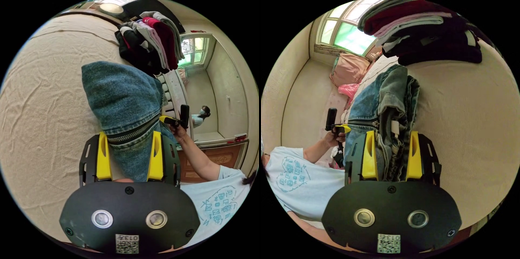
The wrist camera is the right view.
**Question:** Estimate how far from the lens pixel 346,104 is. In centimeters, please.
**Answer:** approximately 188.8 cm

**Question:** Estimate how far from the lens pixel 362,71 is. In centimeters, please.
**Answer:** approximately 129.9 cm

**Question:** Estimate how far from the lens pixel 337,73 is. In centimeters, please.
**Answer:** approximately 128.4 cm

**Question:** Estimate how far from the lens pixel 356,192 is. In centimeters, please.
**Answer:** approximately 4.2 cm

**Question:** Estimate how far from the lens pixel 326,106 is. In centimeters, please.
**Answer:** approximately 167.9 cm

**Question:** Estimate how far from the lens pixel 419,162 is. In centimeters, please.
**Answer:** approximately 7.0 cm

